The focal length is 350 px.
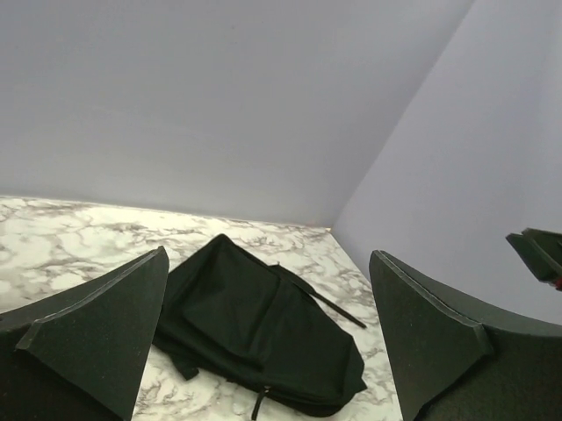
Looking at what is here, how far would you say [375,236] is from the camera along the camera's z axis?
3.797 feet

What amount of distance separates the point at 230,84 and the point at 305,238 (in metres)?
0.565

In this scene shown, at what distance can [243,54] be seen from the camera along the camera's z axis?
77.1cm

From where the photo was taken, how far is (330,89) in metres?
0.930

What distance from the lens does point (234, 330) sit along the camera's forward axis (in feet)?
2.035

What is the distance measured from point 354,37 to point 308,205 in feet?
1.775

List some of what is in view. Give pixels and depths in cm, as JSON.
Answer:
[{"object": "bag", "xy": [255, 325], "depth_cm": 64.0}]

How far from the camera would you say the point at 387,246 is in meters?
1.095

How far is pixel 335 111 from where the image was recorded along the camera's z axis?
3.232 ft

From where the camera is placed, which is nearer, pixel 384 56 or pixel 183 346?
pixel 183 346

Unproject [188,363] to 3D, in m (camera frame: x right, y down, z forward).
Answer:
(-0.162, 0.252, 0.579)

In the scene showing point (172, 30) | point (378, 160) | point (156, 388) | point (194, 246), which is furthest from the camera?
point (378, 160)

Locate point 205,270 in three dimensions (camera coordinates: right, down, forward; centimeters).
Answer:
(-16.0, 11.3, 69.9)

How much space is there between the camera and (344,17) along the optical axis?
816mm

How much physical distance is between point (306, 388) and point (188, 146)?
60.9cm

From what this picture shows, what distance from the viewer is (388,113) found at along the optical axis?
1.079 meters

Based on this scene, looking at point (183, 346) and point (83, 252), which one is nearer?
point (183, 346)

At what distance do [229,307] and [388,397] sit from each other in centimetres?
41.3
